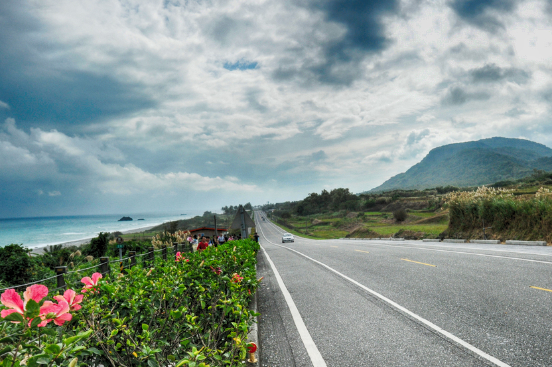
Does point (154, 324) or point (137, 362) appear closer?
point (137, 362)

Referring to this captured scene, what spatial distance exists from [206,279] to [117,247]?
11.0m

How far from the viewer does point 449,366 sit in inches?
149

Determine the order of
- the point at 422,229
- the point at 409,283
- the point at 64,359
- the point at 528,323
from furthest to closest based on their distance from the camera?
the point at 422,229, the point at 409,283, the point at 528,323, the point at 64,359

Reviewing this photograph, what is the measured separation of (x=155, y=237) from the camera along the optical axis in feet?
55.1

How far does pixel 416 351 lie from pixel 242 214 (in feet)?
82.0

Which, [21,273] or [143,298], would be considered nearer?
[143,298]

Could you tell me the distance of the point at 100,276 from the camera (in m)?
3.04

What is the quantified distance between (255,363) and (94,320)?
2.20 metres

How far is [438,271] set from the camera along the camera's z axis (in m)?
9.31

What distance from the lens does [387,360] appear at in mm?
4128

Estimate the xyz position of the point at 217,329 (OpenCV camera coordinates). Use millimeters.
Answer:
(-617, 1603, 3703)

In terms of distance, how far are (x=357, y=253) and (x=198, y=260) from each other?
484 inches

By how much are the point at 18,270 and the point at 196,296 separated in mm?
6800

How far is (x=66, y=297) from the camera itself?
6.29 ft

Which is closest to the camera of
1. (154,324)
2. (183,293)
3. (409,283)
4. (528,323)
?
(154,324)

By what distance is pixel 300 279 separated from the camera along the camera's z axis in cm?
1057

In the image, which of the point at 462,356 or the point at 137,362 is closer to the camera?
the point at 137,362

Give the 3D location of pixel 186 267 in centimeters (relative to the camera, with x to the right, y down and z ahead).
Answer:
(-121, 118, 478)

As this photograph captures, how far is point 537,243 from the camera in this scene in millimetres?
14258

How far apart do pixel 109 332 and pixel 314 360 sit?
272 centimetres

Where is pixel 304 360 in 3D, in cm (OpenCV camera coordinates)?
(40, 238, 440)

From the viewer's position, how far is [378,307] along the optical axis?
21.1 feet
